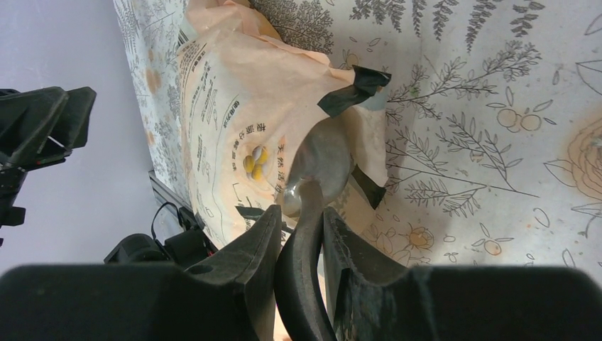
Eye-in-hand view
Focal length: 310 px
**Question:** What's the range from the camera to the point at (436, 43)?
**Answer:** 0.170 m

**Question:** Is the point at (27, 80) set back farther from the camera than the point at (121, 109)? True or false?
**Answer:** false

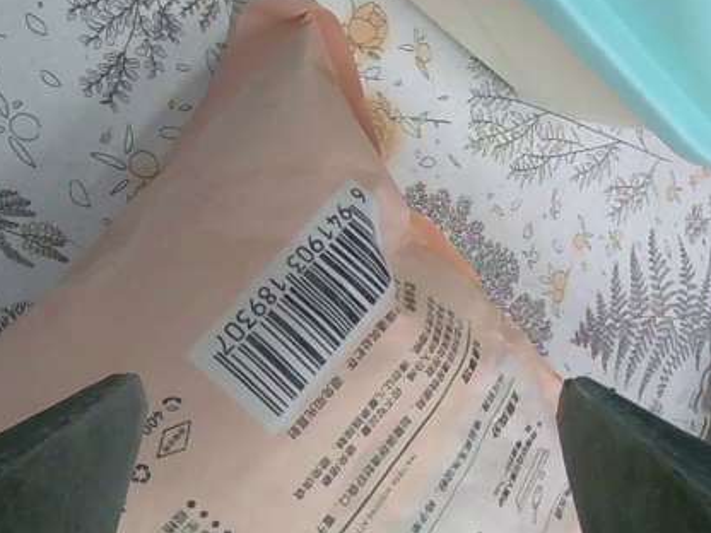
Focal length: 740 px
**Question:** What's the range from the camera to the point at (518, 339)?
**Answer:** 0.254 m

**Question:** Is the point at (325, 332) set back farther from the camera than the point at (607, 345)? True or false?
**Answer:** false

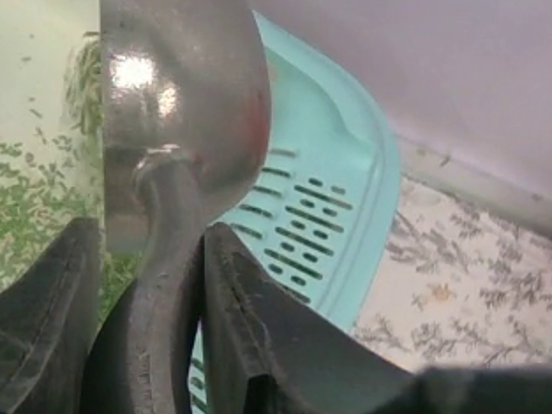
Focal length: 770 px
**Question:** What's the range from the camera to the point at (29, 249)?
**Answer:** 0.459 m

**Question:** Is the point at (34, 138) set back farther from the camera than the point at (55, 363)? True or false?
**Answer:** true

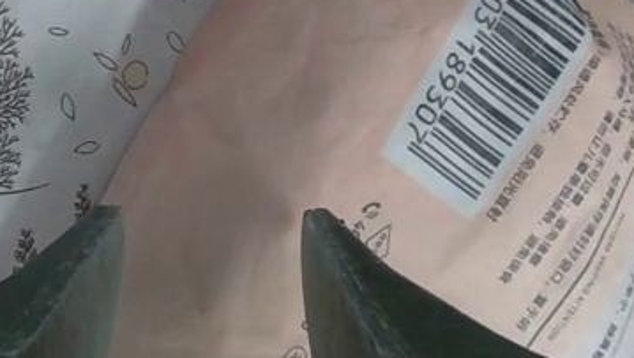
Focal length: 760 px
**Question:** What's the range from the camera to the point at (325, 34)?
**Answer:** 0.161 m

